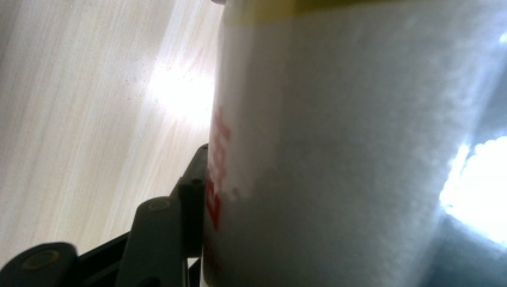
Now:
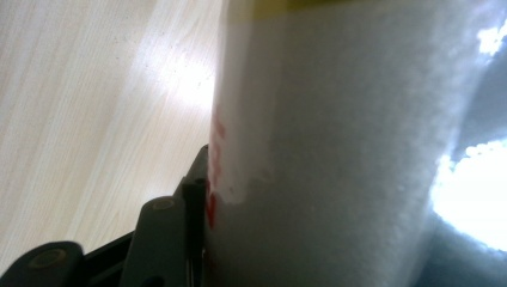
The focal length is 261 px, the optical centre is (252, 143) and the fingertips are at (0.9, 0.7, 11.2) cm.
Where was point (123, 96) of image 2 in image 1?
[136, 133]
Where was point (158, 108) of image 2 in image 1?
[169, 139]
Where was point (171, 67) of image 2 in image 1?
[179, 98]
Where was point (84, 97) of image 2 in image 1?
[99, 141]
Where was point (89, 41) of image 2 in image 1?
[102, 87]
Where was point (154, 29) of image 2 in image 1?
[162, 65]
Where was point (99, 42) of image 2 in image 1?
[112, 87]
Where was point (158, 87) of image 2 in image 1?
[168, 120]
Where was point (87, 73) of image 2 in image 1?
[102, 118]
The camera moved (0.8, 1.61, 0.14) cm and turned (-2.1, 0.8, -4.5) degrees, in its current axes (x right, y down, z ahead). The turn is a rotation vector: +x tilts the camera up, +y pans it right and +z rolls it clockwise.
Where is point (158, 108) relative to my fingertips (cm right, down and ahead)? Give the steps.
Same point in image 1: (169, 139)
Lens distortion: small
Without the rotation = (169, 139) rotated by (2.1, -0.8, 4.5) degrees = (166, 123)
Disparity in y = 123 − 108 = 15 px
Pixels from centre = 123 − 143 = -20 px
Depth = (focal length × move down − pixels from centre × move ahead) / disparity = (261 × 1.61 − (-20) × 0.14) / 15 = (420.21 − (-2.8)) / 15 = 423.01 / 15 = 28.2 cm
Right of the camera = (x − centre x) × depth / focal length = (158 − 252) × 28.2 / 261 = -10.2 cm
Down from the camera = (y − centre y) × depth / focal length = (108 − 143) × 28.2 / 261 = -3.8 cm
Offset = (right, down, depth) − fingertips = (-10.2, -3.8, 28.2) − (0.9, 0.7, 11.2) = (-11.1, -4.5, 17.0) cm
Between the fingers? no
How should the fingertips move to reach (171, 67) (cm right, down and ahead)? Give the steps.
Same point in image 1: (179, 98)
Lens distortion: small
Without the rotation = (179, 98) rotated by (2.1, -0.8, 4.5) degrees = (179, 82)
Disparity in y = 82 − 67 = 15 px
Pixels from centre = 82 − 143 = -61 px
Depth = (focal length × move down − pixels from centre × move ahead) / disparity = (261 × 1.61 − (-61) × 0.14) / 15 = (420.21 − (-8.54)) / 15 = 428.75 / 15 = 28.6 cm
Right of the camera = (x − centre x) × depth / focal length = (171 − 252) × 28.6 / 261 = -8.9 cm
Down from the camera = (y − centre y) × depth / focal length = (67 − 143) × 28.6 / 261 = -8.3 cm
Offset = (right, down, depth) − fingertips = (-8.9, -8.3, 28.6) − (0.9, 0.7, 11.2) = (-9.8, -9.0, 17.4) cm
Between the fingers? no
